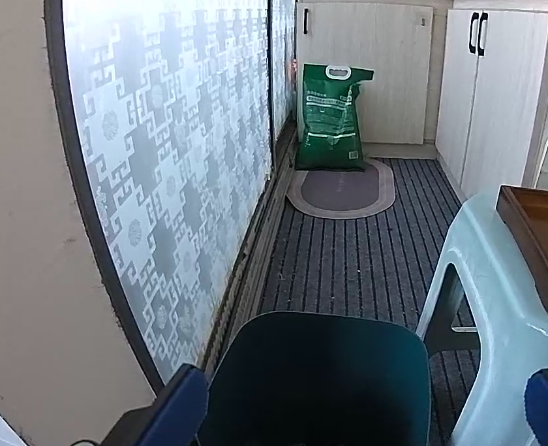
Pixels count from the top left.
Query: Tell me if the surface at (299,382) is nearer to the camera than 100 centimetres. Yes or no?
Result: Yes
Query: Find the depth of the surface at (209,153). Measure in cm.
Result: 65.8
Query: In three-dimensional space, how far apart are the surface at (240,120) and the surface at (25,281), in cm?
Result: 69.5
